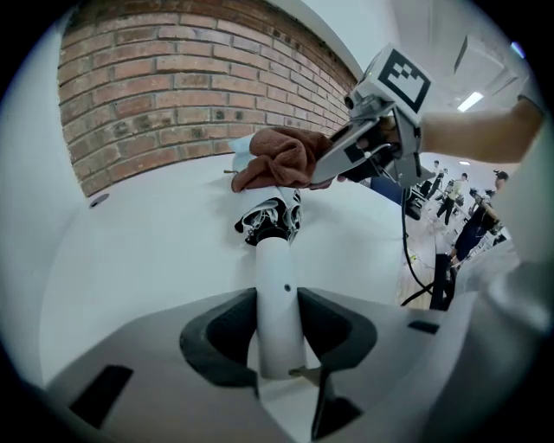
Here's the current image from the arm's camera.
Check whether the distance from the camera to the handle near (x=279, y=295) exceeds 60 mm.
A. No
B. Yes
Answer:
B
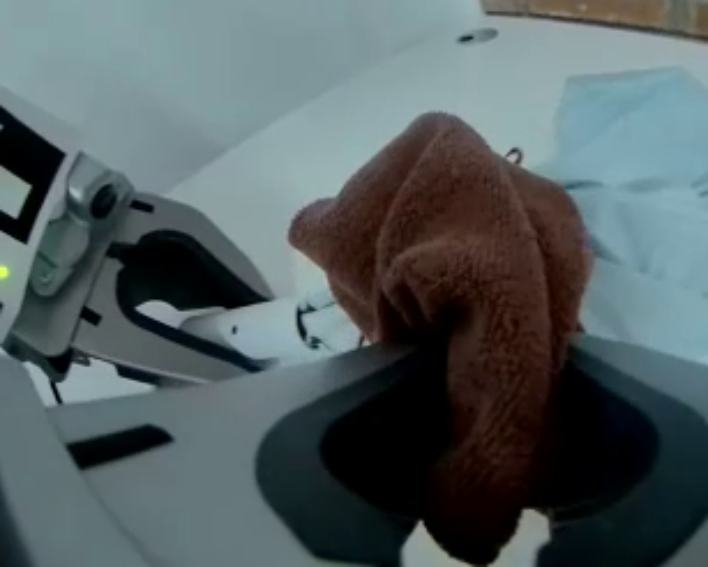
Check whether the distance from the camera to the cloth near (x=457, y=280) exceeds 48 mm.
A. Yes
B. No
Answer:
A
